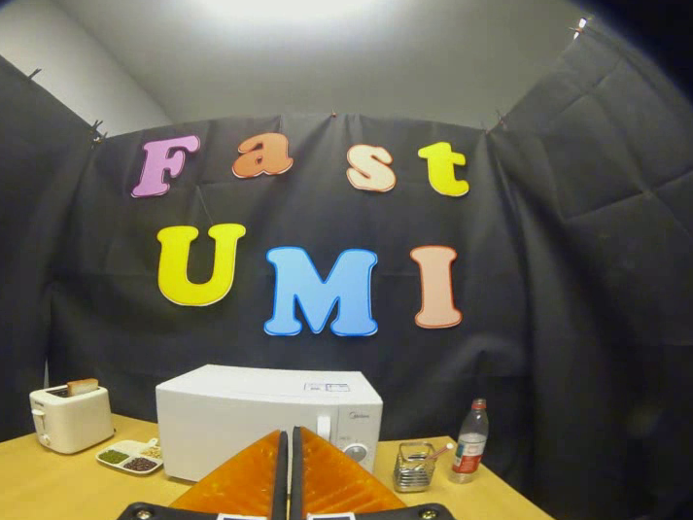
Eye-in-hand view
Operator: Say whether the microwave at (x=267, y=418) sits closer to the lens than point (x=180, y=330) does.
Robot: yes
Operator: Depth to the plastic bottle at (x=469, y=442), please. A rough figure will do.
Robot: roughly 47 cm
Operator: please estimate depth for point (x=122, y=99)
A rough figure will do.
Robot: roughly 167 cm
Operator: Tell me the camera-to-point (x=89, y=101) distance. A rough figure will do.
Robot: roughly 132 cm
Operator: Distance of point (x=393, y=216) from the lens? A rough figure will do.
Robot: roughly 102 cm
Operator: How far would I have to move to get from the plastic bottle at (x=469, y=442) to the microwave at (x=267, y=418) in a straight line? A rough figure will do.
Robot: roughly 38 cm
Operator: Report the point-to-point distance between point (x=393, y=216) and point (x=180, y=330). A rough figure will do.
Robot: roughly 78 cm
